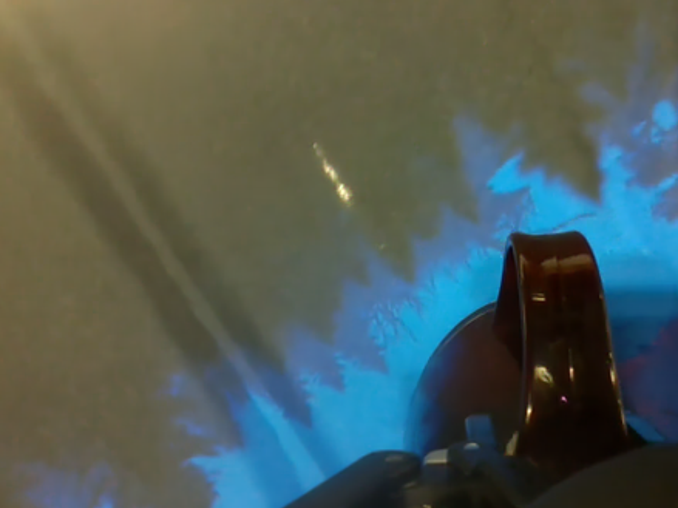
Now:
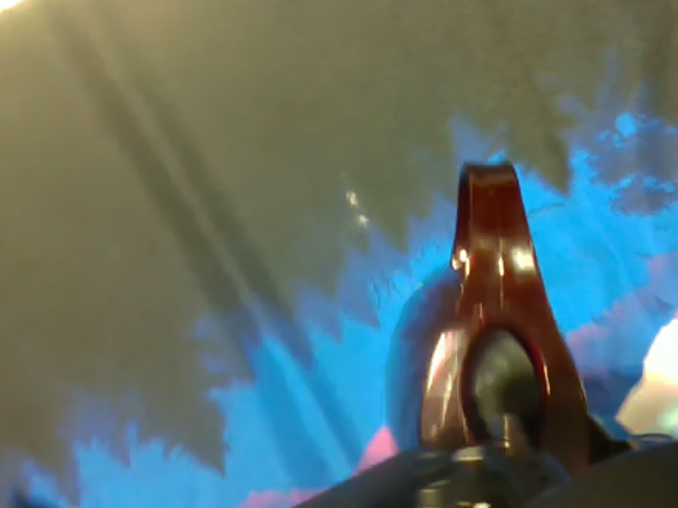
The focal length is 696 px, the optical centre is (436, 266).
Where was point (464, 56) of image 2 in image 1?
[467, 44]
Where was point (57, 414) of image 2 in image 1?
[14, 497]
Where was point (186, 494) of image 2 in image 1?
out of view
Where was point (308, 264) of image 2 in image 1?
[297, 303]
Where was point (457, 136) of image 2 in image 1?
[465, 140]
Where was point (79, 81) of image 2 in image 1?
[11, 101]
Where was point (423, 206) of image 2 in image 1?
[430, 226]
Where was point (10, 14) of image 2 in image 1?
out of view
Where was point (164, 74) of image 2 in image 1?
[111, 88]
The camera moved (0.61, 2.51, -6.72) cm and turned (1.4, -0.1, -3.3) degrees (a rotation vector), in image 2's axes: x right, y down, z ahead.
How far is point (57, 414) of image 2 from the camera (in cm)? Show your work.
In image 1: (14, 497)
Lens distortion: small
With the camera's turn undone = (14, 497) rotated by (-1.4, 0.1, 3.3) degrees = (-1, 491)
Shift in y = 491 − 414 = 77 px
Pixels from centre = 491 − 266 = 225 px
Depth = (focal length × move down − pixels from centre × move ahead) ÷ shift = (696 × 2.51 − 225 × (-6.72)) ÷ 77 = (1746.96 − (-1512)) ÷ 77 = 3258.96 ÷ 77 = 42.3 cm
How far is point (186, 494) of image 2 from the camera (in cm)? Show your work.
In image 1: out of view, so can't triangulate
Depth by eye ≈ 42.7 cm
